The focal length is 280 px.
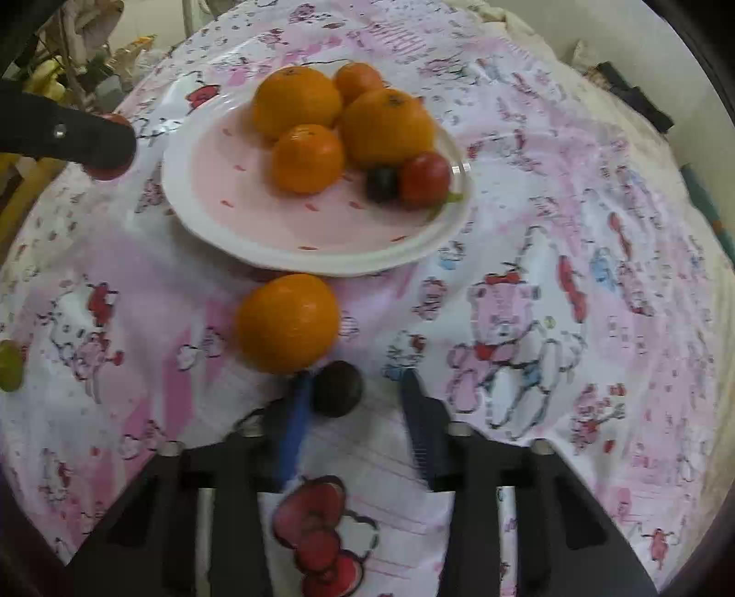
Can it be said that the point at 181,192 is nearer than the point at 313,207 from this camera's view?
Yes

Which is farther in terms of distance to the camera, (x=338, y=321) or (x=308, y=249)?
(x=308, y=249)

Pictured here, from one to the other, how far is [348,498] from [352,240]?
126mm

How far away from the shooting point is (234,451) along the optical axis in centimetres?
6.8

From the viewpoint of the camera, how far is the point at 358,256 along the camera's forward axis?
128 millimetres

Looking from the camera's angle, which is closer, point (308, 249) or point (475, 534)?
point (475, 534)

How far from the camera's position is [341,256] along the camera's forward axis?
128 mm

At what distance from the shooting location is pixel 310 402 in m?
0.11

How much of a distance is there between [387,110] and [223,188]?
11.0 centimetres

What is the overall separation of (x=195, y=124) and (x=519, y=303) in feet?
0.76

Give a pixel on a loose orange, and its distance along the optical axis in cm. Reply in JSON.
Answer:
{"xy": [287, 322], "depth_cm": 9.6}

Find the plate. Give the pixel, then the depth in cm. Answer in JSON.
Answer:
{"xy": [257, 220], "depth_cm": 14.5}

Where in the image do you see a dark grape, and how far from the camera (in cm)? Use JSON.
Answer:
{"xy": [336, 388], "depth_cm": 10.7}

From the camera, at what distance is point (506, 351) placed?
13.0 centimetres

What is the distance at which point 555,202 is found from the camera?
0.613 feet

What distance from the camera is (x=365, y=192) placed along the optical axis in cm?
17.0

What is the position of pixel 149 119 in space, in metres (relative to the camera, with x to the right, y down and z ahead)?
(-0.163, -0.147, 0.140)

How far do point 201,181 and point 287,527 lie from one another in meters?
0.18

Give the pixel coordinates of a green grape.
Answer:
(9, 366)

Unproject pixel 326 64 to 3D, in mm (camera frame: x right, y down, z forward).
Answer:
(-32, -254, 218)

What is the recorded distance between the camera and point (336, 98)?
15.3cm
